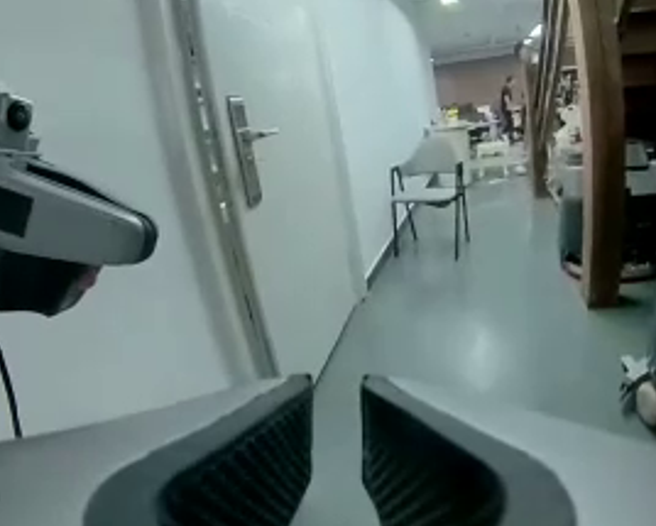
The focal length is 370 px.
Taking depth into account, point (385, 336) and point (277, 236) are 3 feet apart.
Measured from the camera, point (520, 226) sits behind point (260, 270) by 5 feet.
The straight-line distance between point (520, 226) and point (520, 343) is 5 feet.
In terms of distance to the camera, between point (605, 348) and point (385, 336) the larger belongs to point (385, 336).
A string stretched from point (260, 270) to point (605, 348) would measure 5 feet.
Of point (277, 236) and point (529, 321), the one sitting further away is point (529, 321).
